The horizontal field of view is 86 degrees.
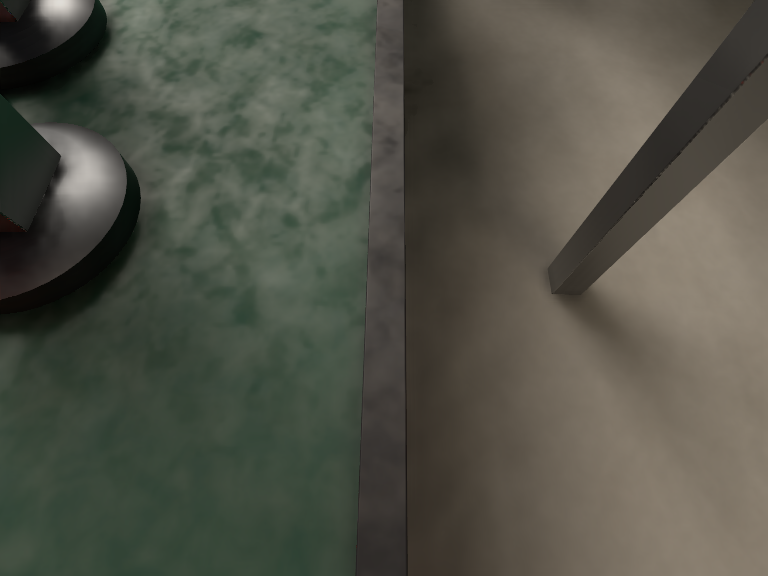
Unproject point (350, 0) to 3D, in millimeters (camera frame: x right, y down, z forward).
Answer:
(-53, -458, 657)

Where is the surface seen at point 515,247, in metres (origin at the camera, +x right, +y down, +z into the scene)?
(0.462, -0.142, 1.449)

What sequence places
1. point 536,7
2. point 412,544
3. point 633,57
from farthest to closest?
point 536,7, point 633,57, point 412,544

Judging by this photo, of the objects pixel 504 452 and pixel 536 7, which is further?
pixel 536 7

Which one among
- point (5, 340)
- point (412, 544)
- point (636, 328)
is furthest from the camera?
point (636, 328)

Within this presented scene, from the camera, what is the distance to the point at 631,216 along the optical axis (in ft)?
3.169

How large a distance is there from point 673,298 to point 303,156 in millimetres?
1372

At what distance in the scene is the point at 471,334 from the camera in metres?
1.313

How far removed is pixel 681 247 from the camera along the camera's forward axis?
145.1cm

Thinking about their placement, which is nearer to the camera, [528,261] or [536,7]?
[528,261]

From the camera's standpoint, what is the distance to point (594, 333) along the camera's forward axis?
131.6 cm

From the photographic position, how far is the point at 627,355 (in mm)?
1285

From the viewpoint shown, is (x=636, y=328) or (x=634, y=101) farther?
(x=634, y=101)

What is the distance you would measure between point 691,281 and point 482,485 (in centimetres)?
98.9

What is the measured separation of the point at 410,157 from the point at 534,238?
568 mm

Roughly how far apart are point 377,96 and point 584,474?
1.127 metres

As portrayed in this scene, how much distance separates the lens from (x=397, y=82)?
1.778 ft

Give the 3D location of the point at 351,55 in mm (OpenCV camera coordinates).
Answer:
(-47, -339, 602)

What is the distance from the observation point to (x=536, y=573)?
104.5cm

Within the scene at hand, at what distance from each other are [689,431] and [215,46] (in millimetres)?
1486

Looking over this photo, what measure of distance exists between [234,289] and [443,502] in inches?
37.00

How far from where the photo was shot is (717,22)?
1.982 metres

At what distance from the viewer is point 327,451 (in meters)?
0.374
